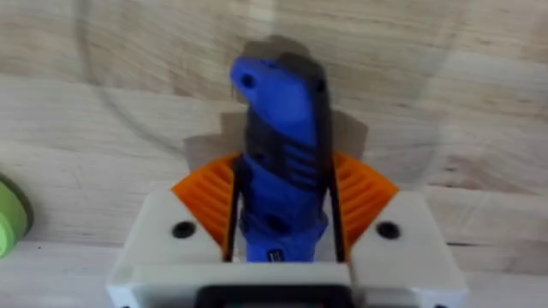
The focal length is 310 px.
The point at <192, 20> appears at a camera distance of 0.15 m.
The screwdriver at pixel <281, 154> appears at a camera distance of 0.17 m.
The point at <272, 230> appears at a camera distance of 0.19 m.
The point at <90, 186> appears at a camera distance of 0.21 m.
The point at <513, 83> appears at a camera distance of 0.18 m.
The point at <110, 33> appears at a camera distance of 0.16 m.
